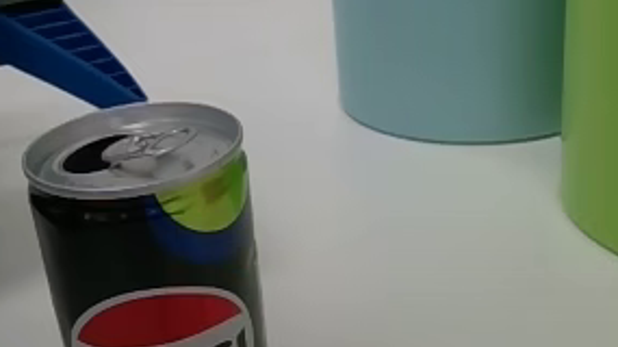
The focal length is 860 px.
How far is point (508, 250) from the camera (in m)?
0.329
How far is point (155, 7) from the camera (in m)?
0.766
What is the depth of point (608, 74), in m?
0.300
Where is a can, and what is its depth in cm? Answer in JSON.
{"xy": [148, 246], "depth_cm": 18.2}
